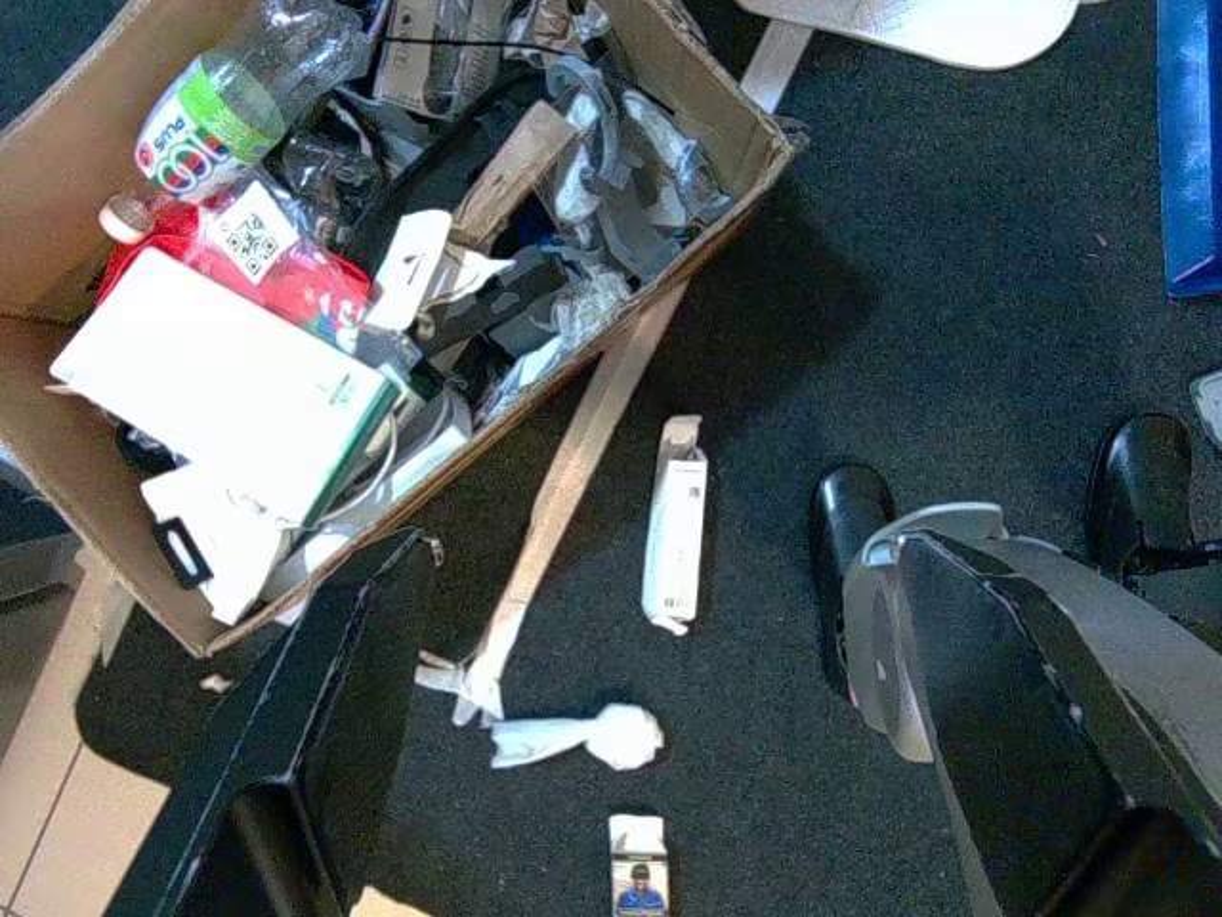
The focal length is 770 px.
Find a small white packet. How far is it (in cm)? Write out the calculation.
Position in the image: (676, 526)
Endpoints: (666, 628), (684, 415)
Span in the image = √((684 - 666)² + (628 - 415)²) = 214 px
Physical span ≈ 17.3 cm
Depth = focal length · physical span / span in the image = 770 · 17.3 / 214 = 62.2 cm
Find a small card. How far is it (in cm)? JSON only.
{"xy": [638, 891], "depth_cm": 63.0}
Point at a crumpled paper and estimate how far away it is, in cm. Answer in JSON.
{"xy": [573, 736], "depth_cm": 63.0}
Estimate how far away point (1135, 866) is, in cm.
6.5
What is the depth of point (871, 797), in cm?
64.0
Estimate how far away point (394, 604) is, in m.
0.092
